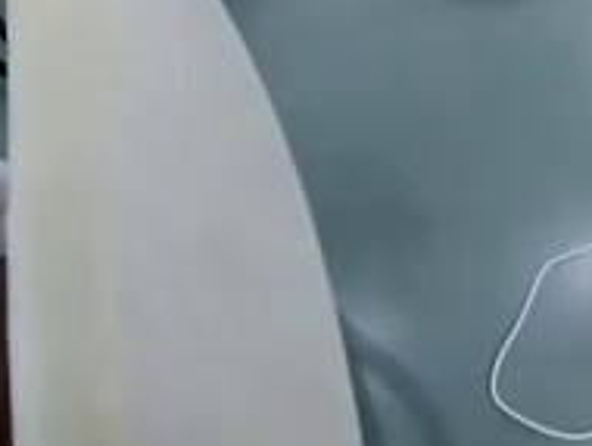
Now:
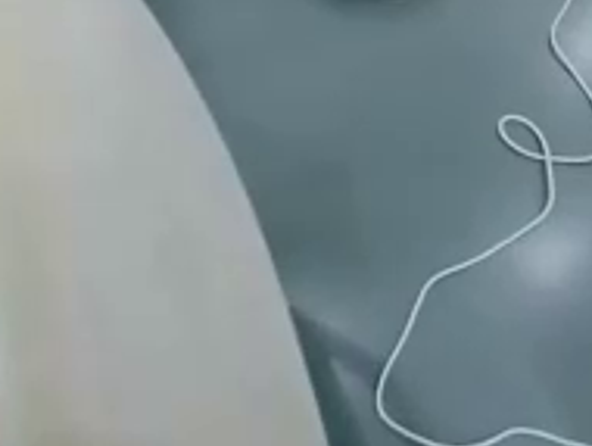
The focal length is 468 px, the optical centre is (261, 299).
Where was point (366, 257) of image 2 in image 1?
[480, 238]
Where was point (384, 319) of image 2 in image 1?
[499, 303]
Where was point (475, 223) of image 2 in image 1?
[588, 209]
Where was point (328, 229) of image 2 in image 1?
[441, 208]
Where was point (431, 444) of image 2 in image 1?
[545, 430]
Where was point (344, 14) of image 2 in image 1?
out of view
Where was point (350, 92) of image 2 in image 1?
[460, 72]
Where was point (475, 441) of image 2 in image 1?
[587, 429]
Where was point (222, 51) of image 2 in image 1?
[324, 25]
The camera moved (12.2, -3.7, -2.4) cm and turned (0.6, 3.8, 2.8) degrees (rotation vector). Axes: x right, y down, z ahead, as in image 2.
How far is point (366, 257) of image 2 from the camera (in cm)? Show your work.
Same point in image 1: (480, 238)
Lens distortion: too large to triangulate
Depth by eye ≈ 72.8 cm
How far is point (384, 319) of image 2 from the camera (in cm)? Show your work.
Same point in image 1: (499, 303)
Lens distortion: too large to triangulate
Depth by eye ≈ 70.0 cm
